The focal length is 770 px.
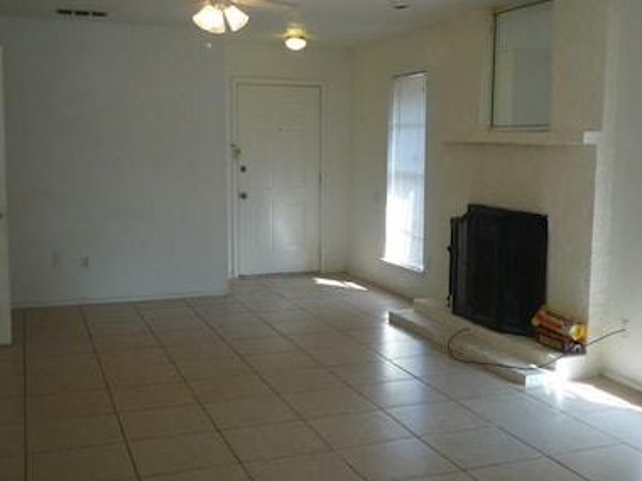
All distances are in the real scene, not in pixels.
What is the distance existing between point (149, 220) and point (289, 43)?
2.08 meters

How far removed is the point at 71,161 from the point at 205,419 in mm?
3589

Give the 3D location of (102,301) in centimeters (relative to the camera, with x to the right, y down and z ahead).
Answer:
(-198, 55, 714)

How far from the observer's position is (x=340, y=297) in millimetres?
7335

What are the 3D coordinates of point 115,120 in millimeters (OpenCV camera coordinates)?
(-1826, -1071, 7005)

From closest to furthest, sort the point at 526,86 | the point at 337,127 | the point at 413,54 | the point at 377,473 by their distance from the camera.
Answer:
1. the point at 377,473
2. the point at 526,86
3. the point at 413,54
4. the point at 337,127

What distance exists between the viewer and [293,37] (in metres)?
6.68

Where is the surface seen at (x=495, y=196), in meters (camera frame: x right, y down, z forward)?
(1.33, -0.33, 5.80)

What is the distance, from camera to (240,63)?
26.4 feet

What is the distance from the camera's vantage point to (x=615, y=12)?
4.58 meters

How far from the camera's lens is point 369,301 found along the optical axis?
7.22 meters

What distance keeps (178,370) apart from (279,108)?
3.93 meters

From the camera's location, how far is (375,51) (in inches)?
309

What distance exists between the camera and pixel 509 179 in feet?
18.5

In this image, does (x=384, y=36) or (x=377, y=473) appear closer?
(x=377, y=473)

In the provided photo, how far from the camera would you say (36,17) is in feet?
21.6

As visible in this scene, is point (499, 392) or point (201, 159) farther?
point (201, 159)

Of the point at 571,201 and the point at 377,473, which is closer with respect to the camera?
the point at 377,473

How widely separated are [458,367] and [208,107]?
355 centimetres

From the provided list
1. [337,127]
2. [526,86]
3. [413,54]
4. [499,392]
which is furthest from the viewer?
[337,127]

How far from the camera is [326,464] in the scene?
3.56 meters

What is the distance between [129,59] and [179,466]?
4445mm

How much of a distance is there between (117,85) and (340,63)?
2524mm
